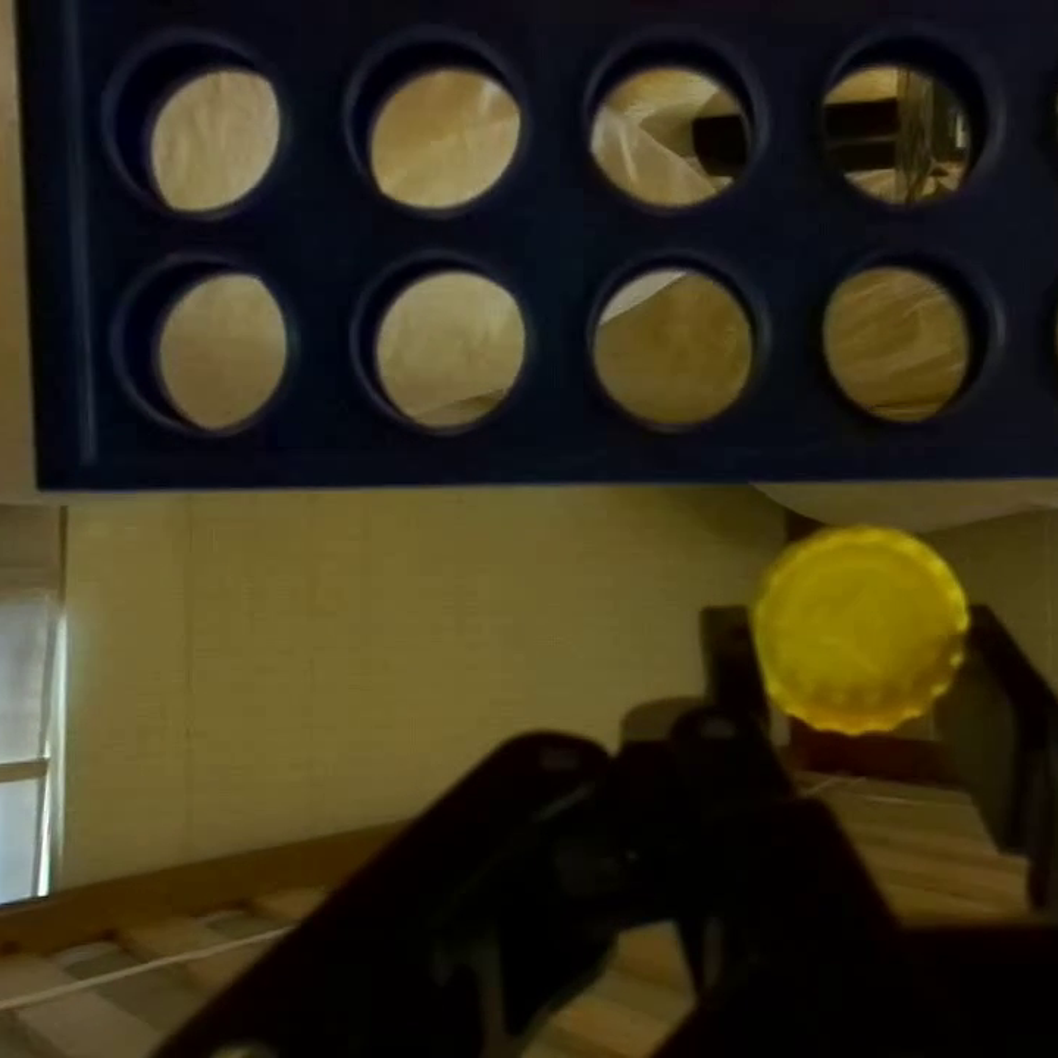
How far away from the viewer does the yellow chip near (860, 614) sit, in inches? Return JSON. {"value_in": 6}
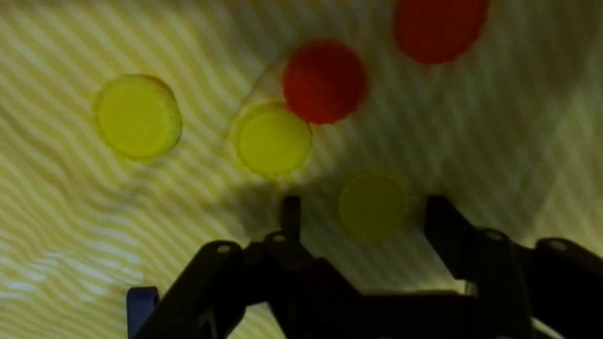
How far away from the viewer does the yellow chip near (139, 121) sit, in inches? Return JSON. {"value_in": 5}
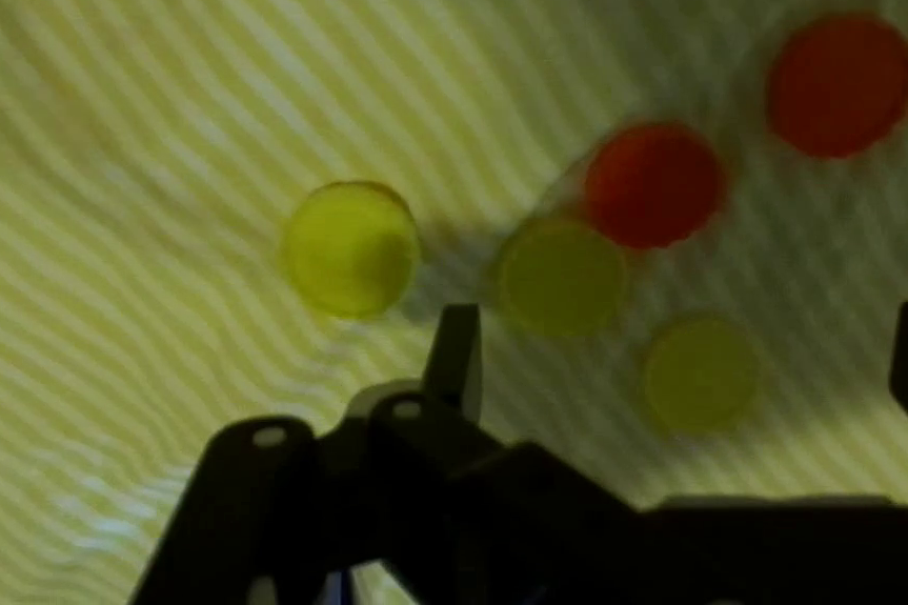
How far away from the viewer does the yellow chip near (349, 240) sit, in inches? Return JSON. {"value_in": 7}
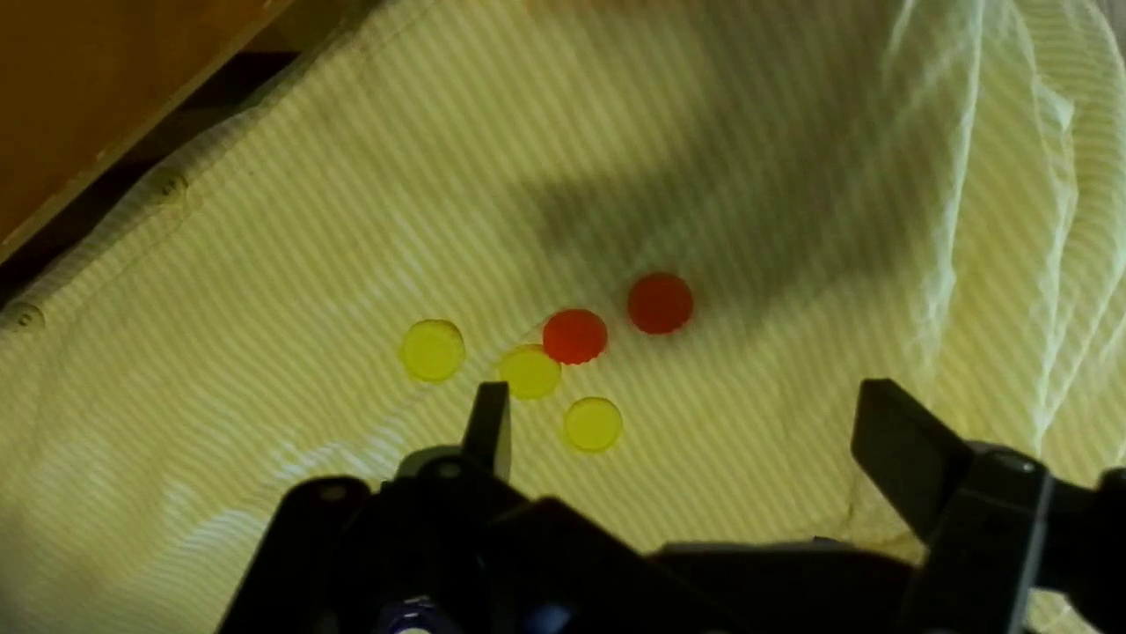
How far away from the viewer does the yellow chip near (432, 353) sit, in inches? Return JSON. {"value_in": 13}
